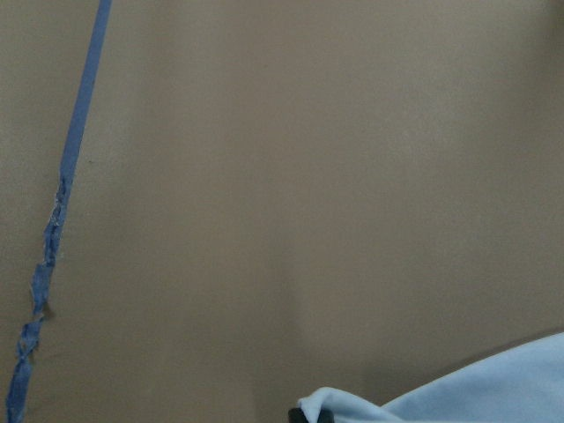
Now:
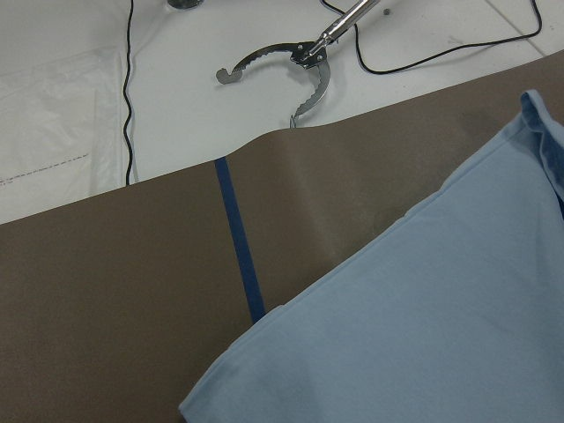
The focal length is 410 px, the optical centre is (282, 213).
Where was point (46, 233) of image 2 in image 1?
out of view
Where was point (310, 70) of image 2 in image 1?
out of view
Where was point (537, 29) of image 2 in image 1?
out of view
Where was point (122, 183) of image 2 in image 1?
out of view
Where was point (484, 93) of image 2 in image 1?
out of view
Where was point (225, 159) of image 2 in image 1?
out of view
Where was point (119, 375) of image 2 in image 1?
out of view
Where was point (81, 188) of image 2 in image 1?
out of view
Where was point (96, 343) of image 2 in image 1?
out of view
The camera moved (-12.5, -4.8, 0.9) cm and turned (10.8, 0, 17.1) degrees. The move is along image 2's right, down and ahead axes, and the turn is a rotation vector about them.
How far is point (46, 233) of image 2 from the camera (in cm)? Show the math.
In image 1: out of view, so can't triangulate
Depth by eye ≈ 33.0 cm
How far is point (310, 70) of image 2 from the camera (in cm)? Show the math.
In image 1: out of view, so can't triangulate
Depth by eye ≈ 55.0 cm
